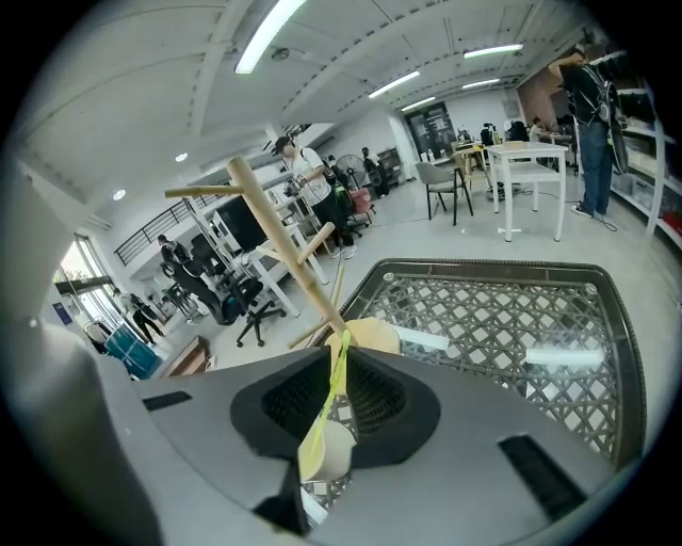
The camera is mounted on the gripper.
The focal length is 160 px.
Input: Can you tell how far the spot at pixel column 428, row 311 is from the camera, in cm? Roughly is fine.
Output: I'd say 30 centimeters.
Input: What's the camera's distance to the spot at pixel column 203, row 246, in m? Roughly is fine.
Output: It's roughly 2.41 meters from the lens.
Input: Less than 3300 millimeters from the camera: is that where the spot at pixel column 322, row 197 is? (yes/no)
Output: Yes
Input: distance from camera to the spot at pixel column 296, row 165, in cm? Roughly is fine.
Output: 160 centimeters from the camera.
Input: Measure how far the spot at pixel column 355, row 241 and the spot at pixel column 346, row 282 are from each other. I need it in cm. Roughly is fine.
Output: About 96 centimeters, straight-line.
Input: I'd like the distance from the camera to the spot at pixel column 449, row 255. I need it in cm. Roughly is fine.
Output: The camera is 129 centimeters from the spot at pixel column 449, row 255.
